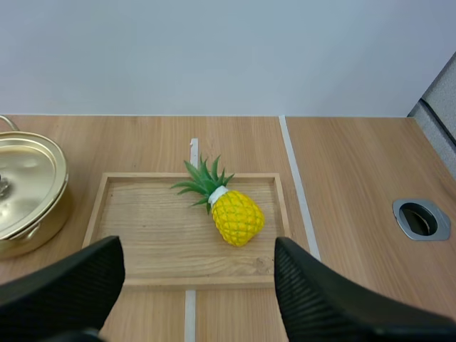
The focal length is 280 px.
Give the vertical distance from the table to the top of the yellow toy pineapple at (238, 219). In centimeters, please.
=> 6.7 centimetres
